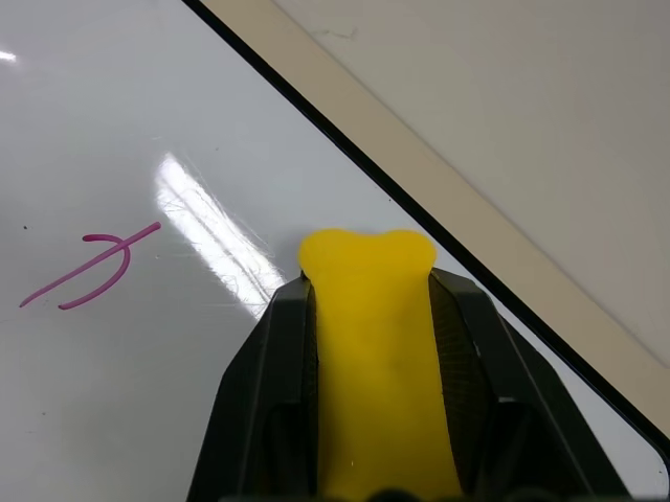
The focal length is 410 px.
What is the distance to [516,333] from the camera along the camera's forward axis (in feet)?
0.237

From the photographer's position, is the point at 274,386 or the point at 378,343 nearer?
the point at 274,386

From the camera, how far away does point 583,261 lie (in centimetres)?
12.8

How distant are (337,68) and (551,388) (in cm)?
12.0

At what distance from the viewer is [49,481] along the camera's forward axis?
103 millimetres

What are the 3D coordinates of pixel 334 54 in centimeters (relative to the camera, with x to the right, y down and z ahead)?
(0.1, -6.9, 14.3)

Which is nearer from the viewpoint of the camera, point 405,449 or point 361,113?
point 405,449

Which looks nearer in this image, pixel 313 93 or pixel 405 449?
pixel 405 449

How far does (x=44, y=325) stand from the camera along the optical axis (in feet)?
0.377

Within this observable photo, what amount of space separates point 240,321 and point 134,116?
0.077 metres

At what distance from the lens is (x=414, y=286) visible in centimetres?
9.6

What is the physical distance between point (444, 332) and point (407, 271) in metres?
0.017

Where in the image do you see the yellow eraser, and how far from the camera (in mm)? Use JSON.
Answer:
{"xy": [372, 345], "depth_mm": 90}

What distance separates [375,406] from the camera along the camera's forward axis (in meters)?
0.084

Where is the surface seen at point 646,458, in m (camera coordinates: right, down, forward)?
(0.085, 0.056, 0.110)

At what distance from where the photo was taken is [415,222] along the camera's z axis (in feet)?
0.418

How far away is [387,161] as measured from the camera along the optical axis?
5.26 inches
